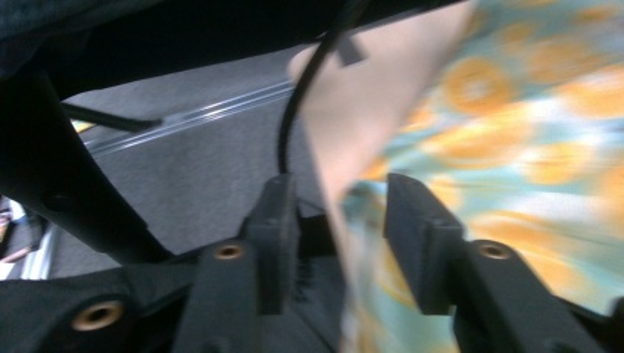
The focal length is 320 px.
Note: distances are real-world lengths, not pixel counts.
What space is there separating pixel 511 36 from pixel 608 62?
0.058 m

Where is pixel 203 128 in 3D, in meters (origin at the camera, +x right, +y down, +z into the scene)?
(-0.377, -0.167, 1.121)

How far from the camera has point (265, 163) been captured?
1003mm

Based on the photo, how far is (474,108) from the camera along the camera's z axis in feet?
0.677

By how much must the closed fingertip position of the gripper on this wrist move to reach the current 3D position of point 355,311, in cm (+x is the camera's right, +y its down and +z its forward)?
(1.3, 6.2, 4.9)

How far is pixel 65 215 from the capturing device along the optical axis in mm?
277

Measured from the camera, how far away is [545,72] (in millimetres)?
206

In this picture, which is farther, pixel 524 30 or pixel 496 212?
pixel 524 30

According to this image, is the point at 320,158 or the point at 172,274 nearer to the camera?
the point at 320,158

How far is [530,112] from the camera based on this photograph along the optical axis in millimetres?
190

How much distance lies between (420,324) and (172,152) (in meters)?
1.088

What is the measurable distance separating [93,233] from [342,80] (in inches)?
10.55

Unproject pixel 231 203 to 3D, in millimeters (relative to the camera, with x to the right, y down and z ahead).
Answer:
(-236, 82, 950)

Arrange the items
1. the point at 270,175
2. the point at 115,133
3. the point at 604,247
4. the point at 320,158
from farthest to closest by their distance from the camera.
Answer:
the point at 115,133 → the point at 270,175 → the point at 320,158 → the point at 604,247

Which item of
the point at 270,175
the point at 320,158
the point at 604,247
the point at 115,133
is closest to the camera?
the point at 604,247

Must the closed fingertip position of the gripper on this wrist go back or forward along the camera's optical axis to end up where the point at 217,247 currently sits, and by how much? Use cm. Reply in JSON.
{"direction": "back", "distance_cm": 4.2}

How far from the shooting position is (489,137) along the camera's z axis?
7.40 inches

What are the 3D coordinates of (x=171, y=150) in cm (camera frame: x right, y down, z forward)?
(-48.0, -8.7, 109.5)

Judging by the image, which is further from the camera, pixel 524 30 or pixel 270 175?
pixel 270 175

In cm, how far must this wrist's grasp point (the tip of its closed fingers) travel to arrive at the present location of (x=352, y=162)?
9.6

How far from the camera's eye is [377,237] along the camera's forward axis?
17.6cm

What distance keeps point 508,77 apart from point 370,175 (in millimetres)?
117

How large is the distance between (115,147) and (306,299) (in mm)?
1168

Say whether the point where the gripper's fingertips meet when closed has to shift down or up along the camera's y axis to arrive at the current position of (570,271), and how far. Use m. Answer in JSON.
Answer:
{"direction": "down", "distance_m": 0.038}

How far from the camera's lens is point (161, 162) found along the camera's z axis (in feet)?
3.539

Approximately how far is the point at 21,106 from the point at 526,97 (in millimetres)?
327

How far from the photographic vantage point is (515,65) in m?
0.214
